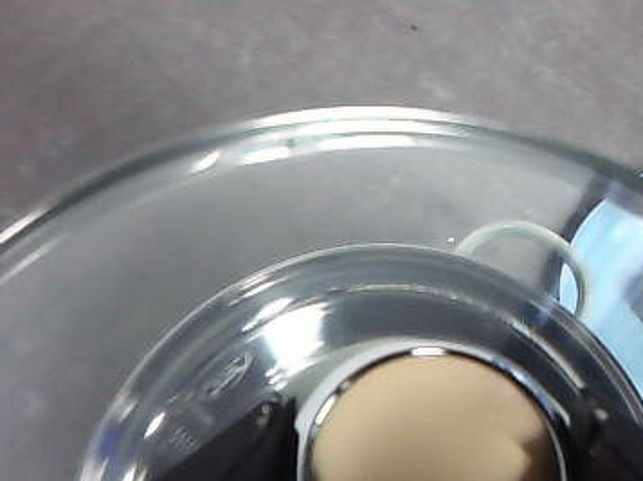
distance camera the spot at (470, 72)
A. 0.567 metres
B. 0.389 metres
A. 0.567 metres
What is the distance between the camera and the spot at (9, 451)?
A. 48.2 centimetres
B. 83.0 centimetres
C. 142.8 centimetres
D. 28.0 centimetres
A. 48.2 centimetres
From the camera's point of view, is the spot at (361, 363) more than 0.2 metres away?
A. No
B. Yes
A. No
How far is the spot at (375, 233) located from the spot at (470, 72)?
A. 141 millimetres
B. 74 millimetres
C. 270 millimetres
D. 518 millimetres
A. 141 millimetres
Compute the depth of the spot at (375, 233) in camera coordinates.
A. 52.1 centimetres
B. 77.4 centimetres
A. 52.1 centimetres
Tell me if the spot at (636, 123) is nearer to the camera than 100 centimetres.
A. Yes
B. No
A. Yes
